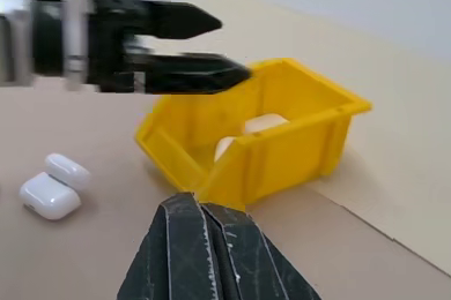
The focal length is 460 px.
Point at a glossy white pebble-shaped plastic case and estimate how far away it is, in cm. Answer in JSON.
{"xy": [44, 193], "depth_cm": 37.5}
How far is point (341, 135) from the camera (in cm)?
40.4
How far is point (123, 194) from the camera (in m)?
0.41
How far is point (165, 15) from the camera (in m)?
0.34
